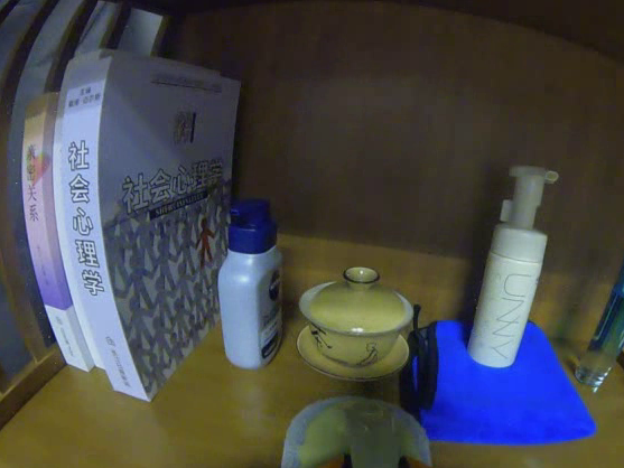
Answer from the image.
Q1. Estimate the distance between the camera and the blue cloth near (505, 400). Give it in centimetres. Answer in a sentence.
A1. The blue cloth near (505, 400) sits about 19.9 cm away.

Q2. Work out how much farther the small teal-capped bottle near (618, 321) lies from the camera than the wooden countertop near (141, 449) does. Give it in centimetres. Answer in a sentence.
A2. The small teal-capped bottle near (618, 321) sits 4.1 cm further back.

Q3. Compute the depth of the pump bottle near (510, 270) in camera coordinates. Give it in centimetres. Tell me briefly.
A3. 23.5 cm, roughly.

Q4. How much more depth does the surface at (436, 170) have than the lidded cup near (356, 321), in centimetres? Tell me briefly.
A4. by 7.5 cm

